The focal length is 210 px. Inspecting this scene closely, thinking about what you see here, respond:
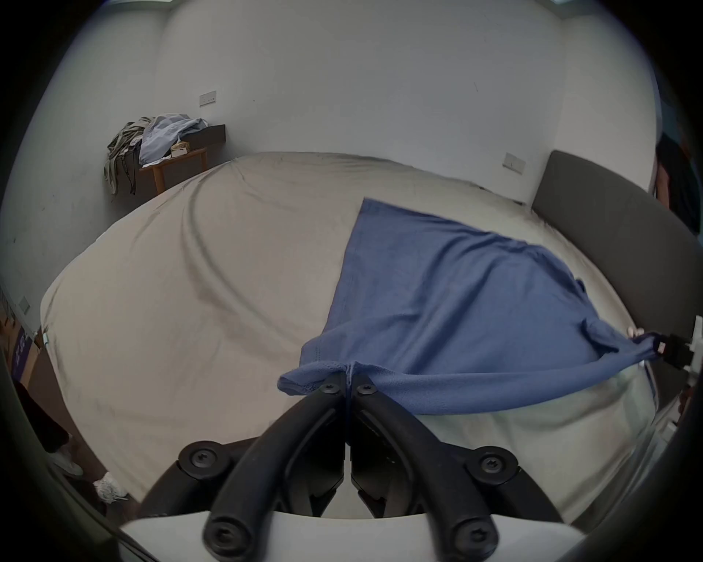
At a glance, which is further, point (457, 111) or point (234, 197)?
point (457, 111)

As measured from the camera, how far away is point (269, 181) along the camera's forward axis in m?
0.608

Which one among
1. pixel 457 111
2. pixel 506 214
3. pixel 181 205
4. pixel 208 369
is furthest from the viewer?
pixel 457 111

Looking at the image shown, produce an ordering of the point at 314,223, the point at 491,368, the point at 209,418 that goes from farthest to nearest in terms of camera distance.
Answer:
the point at 314,223 > the point at 491,368 > the point at 209,418

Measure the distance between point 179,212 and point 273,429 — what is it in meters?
0.600

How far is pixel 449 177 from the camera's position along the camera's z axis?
111.6 cm

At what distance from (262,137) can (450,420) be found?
162.4 centimetres

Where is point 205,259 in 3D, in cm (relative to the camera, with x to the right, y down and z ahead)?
(-22.9, -3.5, 27.4)

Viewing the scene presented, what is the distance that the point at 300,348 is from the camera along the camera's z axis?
0.629ft

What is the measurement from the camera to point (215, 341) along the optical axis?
18.2 centimetres

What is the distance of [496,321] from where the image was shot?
0.233 m

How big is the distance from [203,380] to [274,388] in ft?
0.235

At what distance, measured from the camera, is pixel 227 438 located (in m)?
0.116

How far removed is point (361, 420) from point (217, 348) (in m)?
0.173

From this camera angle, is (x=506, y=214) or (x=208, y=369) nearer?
(x=208, y=369)

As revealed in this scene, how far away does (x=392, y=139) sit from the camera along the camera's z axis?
1.044 meters

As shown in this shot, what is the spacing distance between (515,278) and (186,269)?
55.4 cm

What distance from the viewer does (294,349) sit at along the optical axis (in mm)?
190

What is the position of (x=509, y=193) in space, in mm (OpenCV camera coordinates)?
(1082, -611, 1080)

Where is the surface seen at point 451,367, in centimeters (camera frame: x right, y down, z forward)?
(10.0, 8.5, 18.3)

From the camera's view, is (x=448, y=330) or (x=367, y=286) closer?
(x=448, y=330)

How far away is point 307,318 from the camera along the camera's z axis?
0.223 metres

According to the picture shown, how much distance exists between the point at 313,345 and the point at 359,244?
7.96 inches
